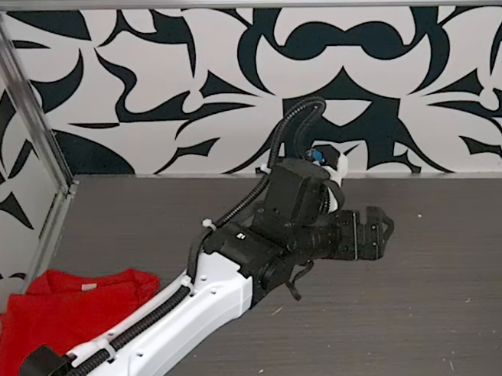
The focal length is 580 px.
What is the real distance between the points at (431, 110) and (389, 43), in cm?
18.3
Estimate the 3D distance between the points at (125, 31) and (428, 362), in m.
0.776
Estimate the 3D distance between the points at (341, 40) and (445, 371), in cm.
60.3
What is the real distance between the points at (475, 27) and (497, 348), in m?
0.560
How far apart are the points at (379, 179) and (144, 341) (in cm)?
85.9
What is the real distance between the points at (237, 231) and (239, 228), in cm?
0.9
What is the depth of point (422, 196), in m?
1.271
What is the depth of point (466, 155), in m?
1.245
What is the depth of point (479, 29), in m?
1.031
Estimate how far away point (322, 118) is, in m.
1.179
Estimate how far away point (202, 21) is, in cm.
101.7
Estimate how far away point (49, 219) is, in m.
1.238
